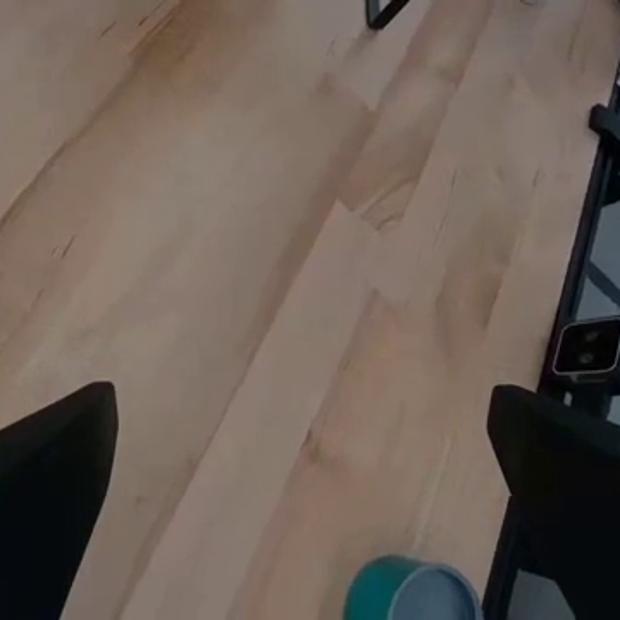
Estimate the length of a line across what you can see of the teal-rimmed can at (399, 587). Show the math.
True size ≈ 6.1 cm
Edge pixels: (350, 587), (471, 587)
Size in pixels = 471 − 350 = 121 px
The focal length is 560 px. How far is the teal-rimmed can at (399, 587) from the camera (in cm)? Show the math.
Depth = focal length × true size / size in pixels = 560 × 6.1 / 121 = 28.2 cm
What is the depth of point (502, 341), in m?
0.383
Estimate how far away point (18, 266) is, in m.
0.250
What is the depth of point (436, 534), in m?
0.324
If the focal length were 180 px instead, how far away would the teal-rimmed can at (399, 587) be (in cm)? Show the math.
Depth = focal length × true size / size in pixels = 180 × 6.1 / 121 = 9.1 cm
